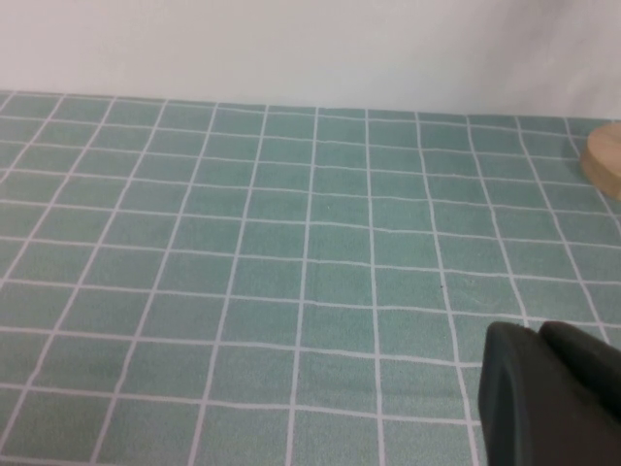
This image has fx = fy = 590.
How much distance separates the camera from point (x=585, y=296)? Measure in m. 0.423 m from the camera.
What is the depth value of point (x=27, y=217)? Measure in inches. 17.8 in or so.
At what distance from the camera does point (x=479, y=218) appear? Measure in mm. 482 mm from the camera.
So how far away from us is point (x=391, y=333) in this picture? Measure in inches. Looks like 15.1 in.
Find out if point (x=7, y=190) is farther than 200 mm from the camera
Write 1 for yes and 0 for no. 1
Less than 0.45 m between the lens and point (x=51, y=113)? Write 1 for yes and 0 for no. 0
